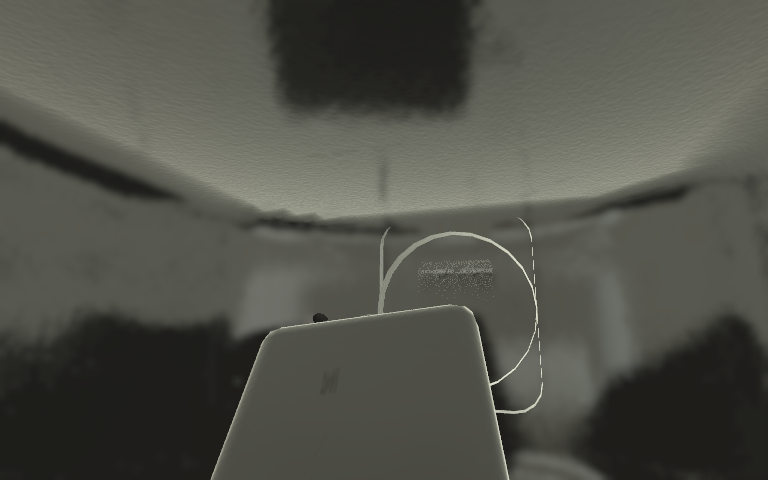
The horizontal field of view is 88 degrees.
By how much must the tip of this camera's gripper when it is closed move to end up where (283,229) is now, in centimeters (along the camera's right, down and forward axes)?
(-2.8, 0.2, -9.1)

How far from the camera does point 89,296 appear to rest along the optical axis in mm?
42

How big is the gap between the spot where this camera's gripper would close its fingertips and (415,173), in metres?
0.111

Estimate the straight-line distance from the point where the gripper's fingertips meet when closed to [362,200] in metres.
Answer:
0.101

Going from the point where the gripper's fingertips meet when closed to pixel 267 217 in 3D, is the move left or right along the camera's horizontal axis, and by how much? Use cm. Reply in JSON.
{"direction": "left", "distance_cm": 3.0}

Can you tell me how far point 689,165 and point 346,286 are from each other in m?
0.050

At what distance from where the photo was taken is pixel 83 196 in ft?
0.137

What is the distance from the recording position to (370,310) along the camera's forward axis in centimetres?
6.7

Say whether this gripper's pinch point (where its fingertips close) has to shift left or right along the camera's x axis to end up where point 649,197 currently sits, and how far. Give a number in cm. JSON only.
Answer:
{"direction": "right", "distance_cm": 2.3}

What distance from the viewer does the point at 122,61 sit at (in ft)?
0.091

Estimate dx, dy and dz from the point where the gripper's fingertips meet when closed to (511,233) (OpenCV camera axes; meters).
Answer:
(0.009, 0.003, -0.095)

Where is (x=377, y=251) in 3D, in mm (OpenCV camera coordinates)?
(-1, 2, 69)

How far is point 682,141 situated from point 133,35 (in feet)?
0.154

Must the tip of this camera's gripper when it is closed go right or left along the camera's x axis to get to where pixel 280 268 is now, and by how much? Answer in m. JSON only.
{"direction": "left", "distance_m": 0.028}

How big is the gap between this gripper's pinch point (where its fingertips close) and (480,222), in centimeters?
9.4

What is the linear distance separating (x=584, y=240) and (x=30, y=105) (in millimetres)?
64

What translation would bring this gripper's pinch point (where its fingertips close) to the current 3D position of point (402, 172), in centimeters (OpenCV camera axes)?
(-0.9, -0.4, -11.1)
